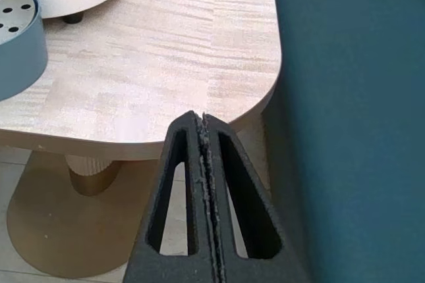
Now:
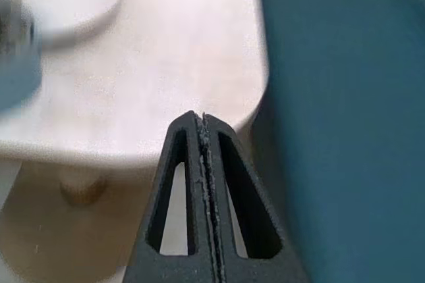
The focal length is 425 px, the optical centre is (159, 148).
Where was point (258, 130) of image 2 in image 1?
[270, 116]
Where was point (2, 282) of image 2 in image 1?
[13, 270]
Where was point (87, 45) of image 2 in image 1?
[94, 28]
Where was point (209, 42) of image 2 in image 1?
[220, 23]
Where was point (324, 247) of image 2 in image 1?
[339, 235]
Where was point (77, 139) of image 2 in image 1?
[84, 124]
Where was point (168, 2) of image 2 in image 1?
out of view
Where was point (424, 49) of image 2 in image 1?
out of view
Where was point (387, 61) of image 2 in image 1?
[404, 44]
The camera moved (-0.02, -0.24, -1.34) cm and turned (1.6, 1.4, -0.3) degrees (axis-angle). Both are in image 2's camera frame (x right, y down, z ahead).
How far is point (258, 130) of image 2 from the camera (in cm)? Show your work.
In image 1: (270, 116)
Lens distortion: small
With the camera's turn undone = (270, 116) rotated by (-1.6, -1.4, 0.3) degrees = (259, 129)
Shift in x = 259 - 258 = 1 px, too small to triangulate
Depth ≈ 100.1 cm
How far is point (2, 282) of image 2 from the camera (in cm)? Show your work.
In image 1: (13, 270)
Lens distortion: small
With the camera's turn undone = (13, 270) rotated by (-1.6, -1.4, 0.3) degrees = (-1, 283)
Shift in x = -1 - 2 = -3 px, too small to triangulate
Depth ≈ 99.6 cm
